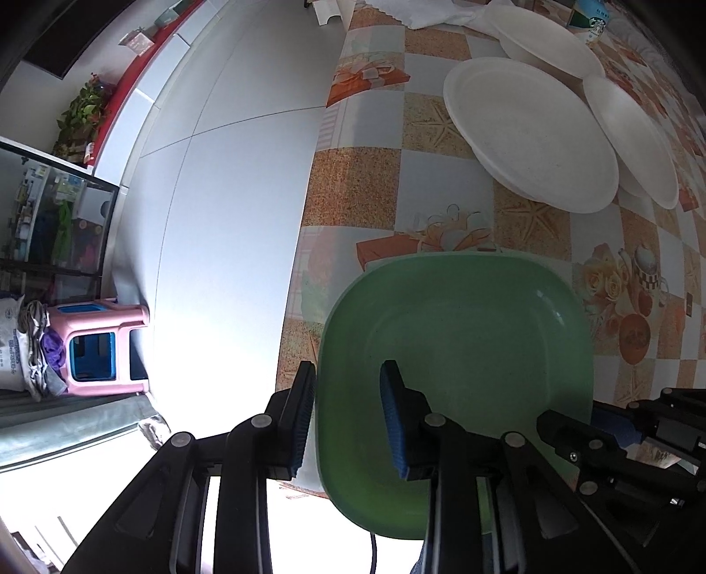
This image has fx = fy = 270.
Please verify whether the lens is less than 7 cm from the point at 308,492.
nope
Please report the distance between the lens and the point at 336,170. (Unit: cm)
17.4
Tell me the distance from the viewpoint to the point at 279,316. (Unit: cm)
77.0
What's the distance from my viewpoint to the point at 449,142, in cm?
16.0
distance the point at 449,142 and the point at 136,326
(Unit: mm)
1140
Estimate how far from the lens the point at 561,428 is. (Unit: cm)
8.9
